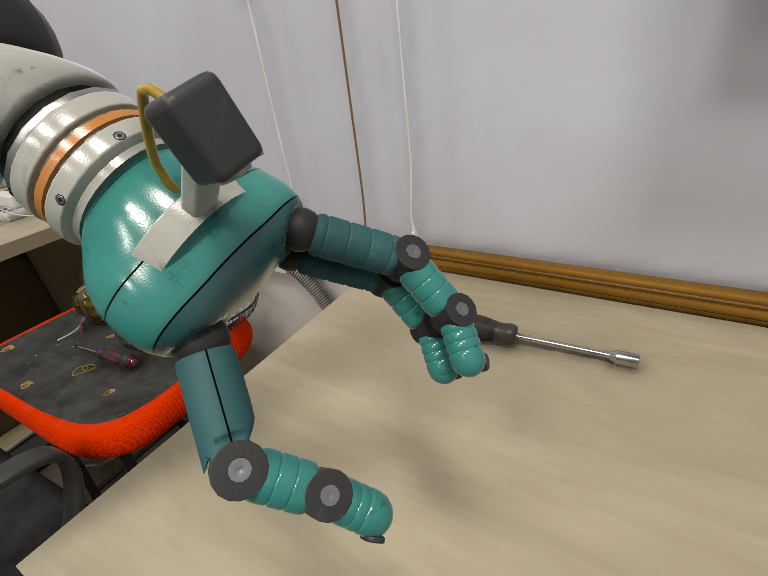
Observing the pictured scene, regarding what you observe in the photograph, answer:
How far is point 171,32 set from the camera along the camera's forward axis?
78.3cm

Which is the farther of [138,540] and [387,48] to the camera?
[387,48]

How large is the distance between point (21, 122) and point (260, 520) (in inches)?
12.89

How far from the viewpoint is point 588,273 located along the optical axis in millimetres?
576

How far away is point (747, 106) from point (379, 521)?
20.39 inches

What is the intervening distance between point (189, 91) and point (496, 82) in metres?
0.509

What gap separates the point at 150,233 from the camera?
149 millimetres

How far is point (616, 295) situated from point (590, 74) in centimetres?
27.0

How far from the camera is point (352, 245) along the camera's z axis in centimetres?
18.7

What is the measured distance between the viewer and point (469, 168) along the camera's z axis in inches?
24.02

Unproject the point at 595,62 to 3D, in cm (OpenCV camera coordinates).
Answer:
(23.0, -24.6, 47.5)

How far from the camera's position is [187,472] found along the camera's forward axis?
0.412 metres

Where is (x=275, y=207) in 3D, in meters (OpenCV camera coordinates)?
(-0.043, -0.032, 0.174)

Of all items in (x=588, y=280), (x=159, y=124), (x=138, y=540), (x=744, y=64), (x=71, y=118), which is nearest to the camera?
(x=159, y=124)

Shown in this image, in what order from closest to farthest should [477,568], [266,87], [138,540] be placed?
1. [477,568]
2. [138,540]
3. [266,87]

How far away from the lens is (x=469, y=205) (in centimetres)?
63.8

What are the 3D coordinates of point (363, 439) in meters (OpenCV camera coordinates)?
(-0.020, 0.146, 0.421)

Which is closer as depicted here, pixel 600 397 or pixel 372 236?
pixel 372 236

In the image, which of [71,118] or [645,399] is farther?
[645,399]

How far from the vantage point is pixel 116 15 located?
837 mm

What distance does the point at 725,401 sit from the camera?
0.409 m

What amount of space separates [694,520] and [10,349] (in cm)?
125.4

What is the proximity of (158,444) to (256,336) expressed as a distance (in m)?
0.762
